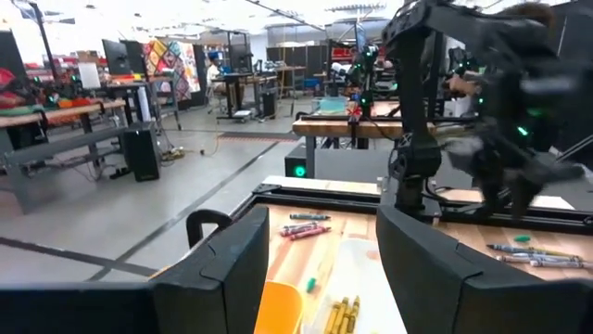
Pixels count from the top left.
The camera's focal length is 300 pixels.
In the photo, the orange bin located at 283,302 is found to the left of the gripper.
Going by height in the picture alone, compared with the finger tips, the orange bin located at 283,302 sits lower.
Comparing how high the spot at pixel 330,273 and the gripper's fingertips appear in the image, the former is lower.
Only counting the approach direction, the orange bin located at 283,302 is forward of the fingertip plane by 0.192 meters.
